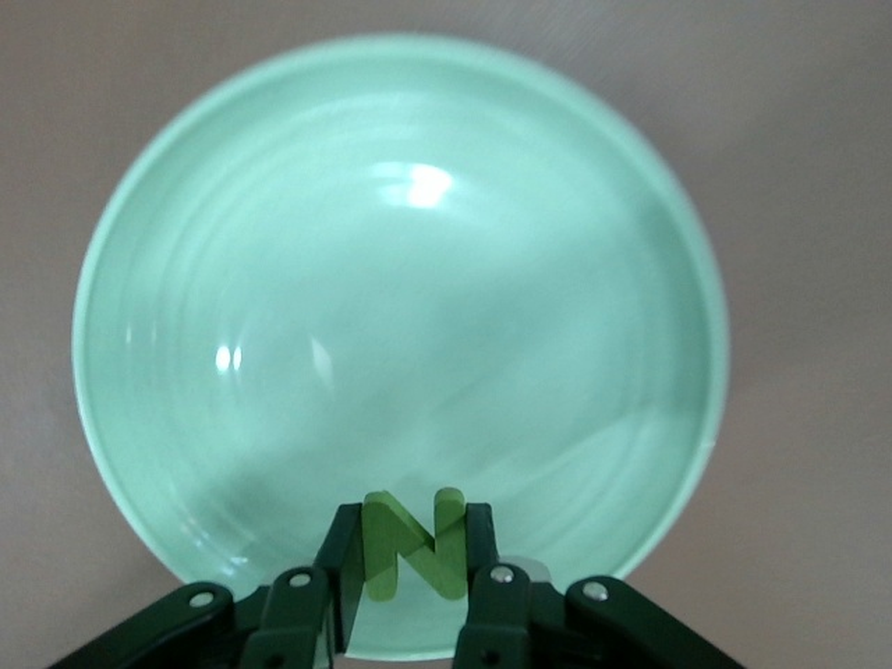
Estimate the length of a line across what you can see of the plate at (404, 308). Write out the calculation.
Actual span ≈ 19.3 cm
Opposite edges: (74, 323), (725, 306)
Span in the image = √((725 - 74)² + (323 - 306)²) = 651 px
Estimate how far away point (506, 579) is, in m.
0.115
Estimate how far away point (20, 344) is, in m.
0.187
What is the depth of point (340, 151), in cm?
16.7
